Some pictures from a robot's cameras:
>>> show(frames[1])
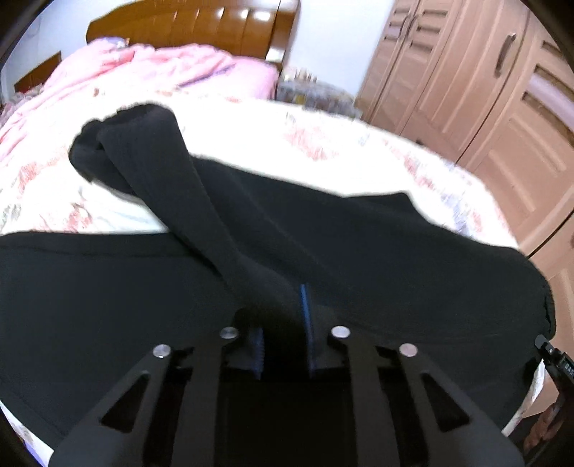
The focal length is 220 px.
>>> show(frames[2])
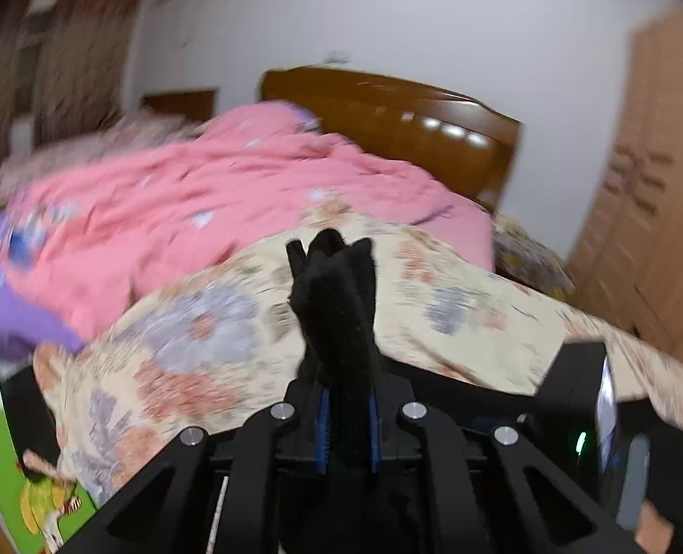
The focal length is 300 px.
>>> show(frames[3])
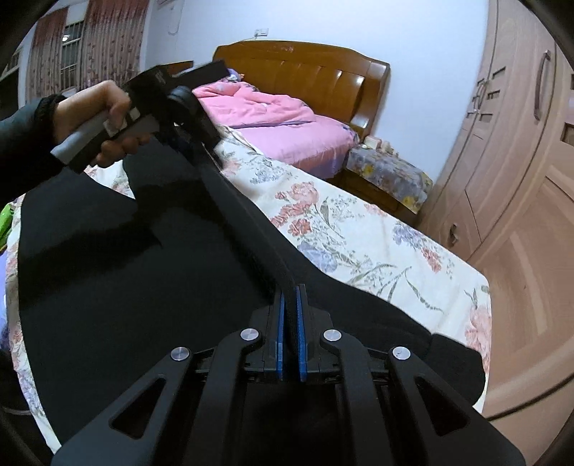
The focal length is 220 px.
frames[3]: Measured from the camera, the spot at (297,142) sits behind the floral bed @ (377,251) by 62.4 cm.
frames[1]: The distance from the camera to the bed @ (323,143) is 28.7 cm.
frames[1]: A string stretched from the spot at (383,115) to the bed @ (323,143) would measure 106.2 cm.
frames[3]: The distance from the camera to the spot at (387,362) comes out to 6.2 cm.
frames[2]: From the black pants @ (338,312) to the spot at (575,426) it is 11.1 cm.
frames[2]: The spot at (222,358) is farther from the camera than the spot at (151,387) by 5.6 cm.
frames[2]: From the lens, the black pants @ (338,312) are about 8.8 cm away.
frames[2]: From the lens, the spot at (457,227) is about 105.9 cm away.
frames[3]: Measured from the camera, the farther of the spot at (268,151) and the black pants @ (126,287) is the spot at (268,151).
